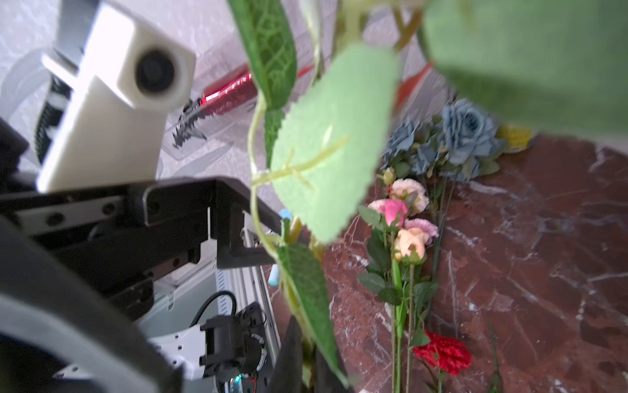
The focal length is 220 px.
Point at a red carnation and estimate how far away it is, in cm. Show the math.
Pixel: (445, 354)
Opposite edges: (437, 366), (451, 338)
Size in pixels = sqrt((451 - 437)**2 + (366 - 338)**2) = 31 px
Actual size ~ 4.4 cm
Distance = focal length * actual size / size in pixels = 220 * 4.4 / 31 = 31.2 cm
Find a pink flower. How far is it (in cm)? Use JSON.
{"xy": [428, 228], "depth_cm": 40.4}
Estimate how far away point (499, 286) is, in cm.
36.2
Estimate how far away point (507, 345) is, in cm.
32.3
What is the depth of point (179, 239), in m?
0.150
